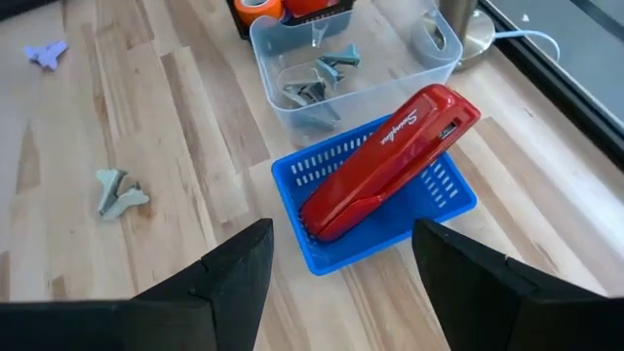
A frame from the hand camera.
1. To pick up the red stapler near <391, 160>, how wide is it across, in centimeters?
about 4.9 cm
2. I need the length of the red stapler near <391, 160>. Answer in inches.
about 6.4 in
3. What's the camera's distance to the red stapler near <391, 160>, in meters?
about 0.242 m
